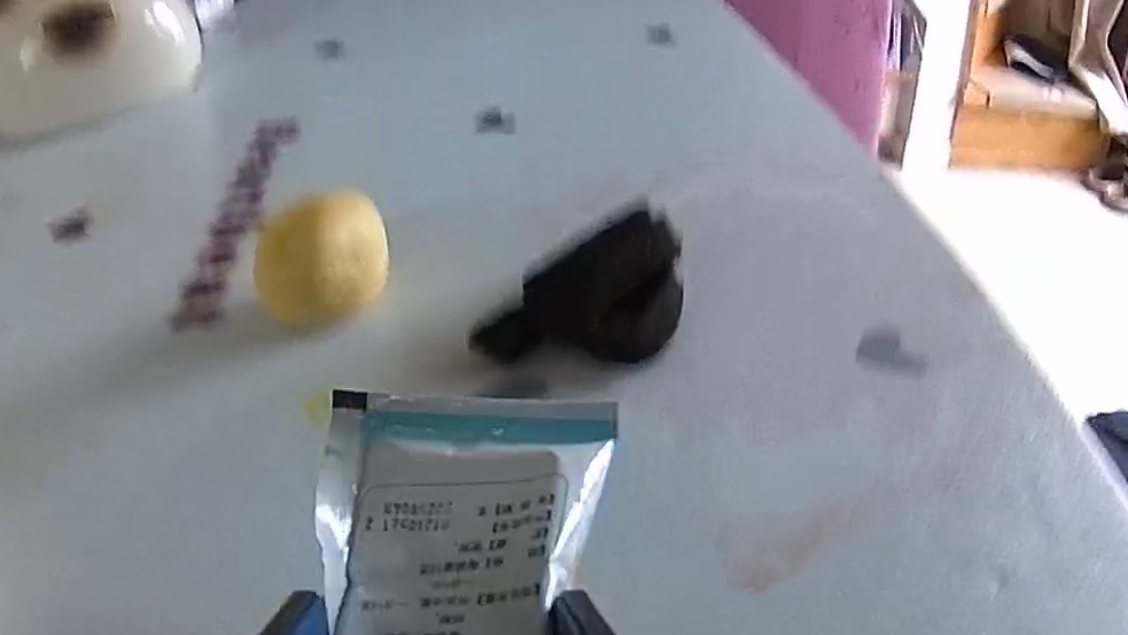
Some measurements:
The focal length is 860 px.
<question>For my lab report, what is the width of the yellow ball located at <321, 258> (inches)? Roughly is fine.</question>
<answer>2 in</answer>
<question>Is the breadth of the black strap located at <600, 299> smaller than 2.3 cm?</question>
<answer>no</answer>
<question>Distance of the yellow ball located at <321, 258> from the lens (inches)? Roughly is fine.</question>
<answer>13 in</answer>
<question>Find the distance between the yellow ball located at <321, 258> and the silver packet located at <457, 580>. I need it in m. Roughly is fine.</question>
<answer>0.20 m</answer>
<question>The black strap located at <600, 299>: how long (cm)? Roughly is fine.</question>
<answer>8 cm</answer>
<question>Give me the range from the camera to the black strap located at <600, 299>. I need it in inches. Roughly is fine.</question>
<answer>12 in</answer>
